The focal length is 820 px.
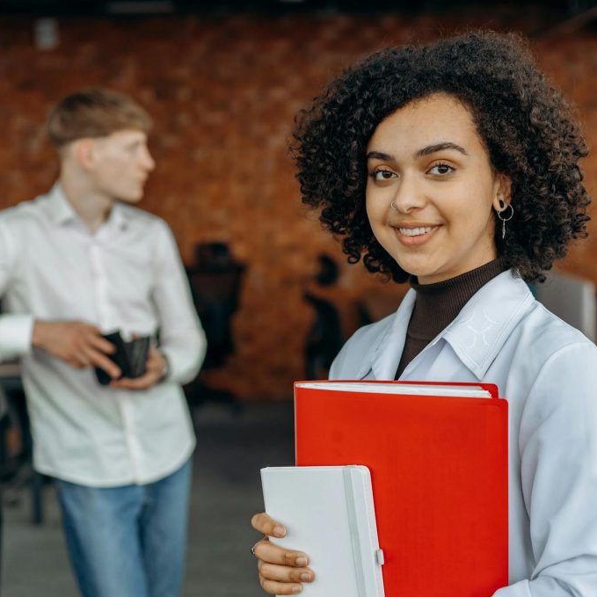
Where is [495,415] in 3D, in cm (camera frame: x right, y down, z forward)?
(21, 13, 89)

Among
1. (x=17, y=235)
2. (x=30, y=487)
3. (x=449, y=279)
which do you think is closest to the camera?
(x=449, y=279)

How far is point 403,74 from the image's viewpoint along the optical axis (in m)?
1.14

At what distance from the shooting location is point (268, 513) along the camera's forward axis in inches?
39.7

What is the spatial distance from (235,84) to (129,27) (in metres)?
0.98

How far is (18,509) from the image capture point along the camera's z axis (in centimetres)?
443

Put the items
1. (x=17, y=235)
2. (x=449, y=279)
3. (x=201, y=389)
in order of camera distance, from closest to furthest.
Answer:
(x=449, y=279) < (x=17, y=235) < (x=201, y=389)

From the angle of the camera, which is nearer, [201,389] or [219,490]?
[219,490]

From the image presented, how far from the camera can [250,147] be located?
6.91 m

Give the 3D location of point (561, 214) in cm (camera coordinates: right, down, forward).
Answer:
(37, -12, 117)

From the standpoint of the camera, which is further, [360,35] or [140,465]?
[360,35]

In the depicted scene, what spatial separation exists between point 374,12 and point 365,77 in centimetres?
603

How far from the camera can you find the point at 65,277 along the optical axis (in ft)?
7.24

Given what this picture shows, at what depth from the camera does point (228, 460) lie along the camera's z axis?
5.39 meters

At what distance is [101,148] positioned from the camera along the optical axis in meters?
2.26

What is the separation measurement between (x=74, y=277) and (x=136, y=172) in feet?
1.17

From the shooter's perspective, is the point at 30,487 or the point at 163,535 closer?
the point at 163,535

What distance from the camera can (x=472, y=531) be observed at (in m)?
0.92

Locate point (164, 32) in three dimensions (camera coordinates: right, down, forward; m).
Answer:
(-1.11, -2.20, 6.80)

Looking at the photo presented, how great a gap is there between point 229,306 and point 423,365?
4766 millimetres

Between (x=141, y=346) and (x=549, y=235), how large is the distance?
122cm

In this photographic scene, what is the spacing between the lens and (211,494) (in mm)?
4659

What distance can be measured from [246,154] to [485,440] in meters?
6.21
